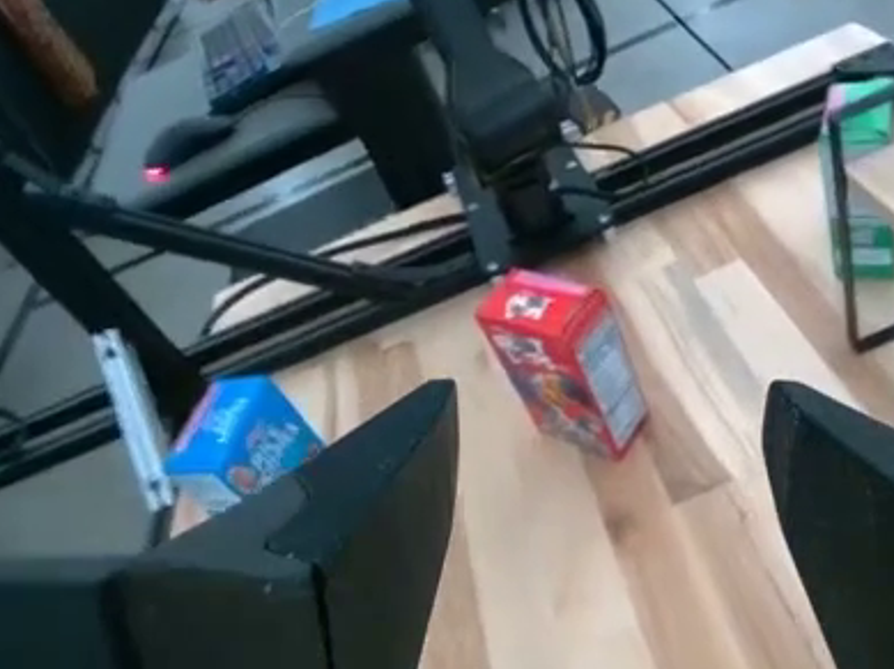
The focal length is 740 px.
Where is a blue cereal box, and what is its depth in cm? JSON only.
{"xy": [249, 440], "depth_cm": 46.5}
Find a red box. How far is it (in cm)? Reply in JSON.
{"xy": [545, 318], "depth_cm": 43.7}
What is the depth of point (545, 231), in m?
0.68
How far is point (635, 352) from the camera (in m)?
0.57
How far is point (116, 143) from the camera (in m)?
1.15
